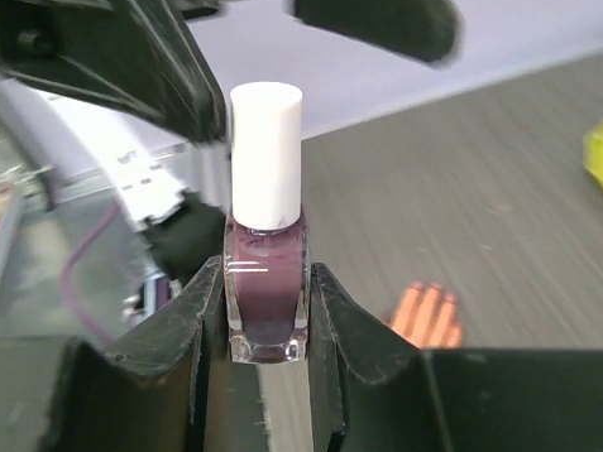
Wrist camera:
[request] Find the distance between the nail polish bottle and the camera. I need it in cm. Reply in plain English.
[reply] Close to 10.9 centimeters.
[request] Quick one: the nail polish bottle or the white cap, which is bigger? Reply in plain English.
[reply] The nail polish bottle, by longest dimension.
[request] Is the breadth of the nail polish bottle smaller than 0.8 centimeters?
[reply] No.
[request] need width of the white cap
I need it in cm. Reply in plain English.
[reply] Roughly 1.5 centimeters.
